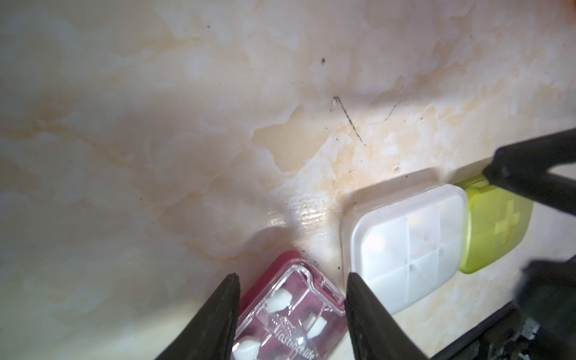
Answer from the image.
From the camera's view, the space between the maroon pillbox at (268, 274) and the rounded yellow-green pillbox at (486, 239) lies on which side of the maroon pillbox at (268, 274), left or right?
Right
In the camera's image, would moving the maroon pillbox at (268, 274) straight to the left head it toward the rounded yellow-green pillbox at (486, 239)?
No
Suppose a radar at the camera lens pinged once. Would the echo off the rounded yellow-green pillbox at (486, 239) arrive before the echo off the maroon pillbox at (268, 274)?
No
